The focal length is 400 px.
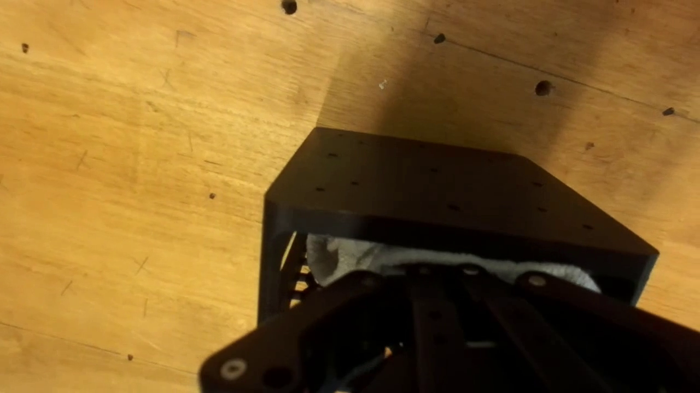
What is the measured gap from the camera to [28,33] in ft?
0.807

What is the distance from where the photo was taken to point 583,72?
0.779 ft

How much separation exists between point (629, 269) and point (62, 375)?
0.423 meters

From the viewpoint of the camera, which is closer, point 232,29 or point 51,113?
point 232,29

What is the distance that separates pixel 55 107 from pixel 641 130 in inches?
14.66

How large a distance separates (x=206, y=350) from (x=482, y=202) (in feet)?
0.893

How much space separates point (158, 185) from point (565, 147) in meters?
0.271

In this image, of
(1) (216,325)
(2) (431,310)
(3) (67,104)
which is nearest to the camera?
(2) (431,310)

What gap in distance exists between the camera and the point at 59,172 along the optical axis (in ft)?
0.913

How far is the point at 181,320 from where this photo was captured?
1.044 ft

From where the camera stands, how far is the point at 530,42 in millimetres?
233

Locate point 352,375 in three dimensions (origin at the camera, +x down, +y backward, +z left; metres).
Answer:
(0.050, -0.114, 0.000)

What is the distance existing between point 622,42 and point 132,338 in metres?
0.403

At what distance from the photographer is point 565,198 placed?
17.1 centimetres

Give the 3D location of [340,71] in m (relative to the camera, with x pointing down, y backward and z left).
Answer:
(-0.078, -0.244, 0.007)

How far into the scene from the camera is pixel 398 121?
0.253 metres

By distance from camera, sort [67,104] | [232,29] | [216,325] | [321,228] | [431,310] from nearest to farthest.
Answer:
1. [431,310]
2. [321,228]
3. [232,29]
4. [67,104]
5. [216,325]

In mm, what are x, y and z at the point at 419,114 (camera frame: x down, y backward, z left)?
(-53, -251, -42)

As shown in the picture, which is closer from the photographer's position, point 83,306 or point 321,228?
point 321,228

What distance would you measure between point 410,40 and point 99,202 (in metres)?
0.239

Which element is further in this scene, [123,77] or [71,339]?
[71,339]

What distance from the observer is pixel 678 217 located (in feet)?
0.873

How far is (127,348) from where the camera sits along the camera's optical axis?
33.2 cm
